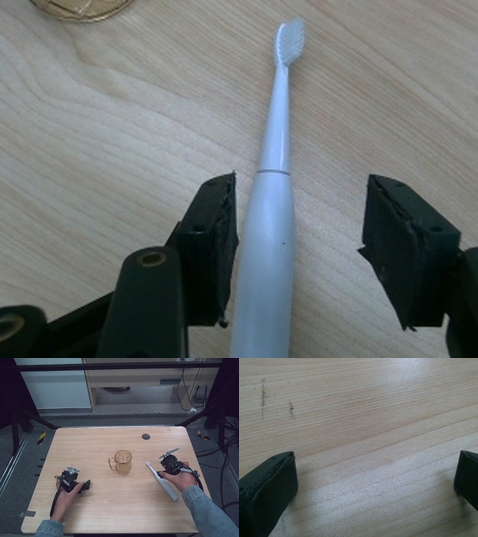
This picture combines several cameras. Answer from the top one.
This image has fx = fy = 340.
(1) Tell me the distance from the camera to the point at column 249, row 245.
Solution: 5.8 inches
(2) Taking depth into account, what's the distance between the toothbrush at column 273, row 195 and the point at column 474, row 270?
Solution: 3.8 inches
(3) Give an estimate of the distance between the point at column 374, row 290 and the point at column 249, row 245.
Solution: 2.6 inches
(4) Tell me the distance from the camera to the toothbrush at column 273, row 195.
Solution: 5.9 inches
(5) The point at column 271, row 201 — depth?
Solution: 5.9 inches
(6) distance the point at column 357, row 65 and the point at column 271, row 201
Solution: 3.8 inches
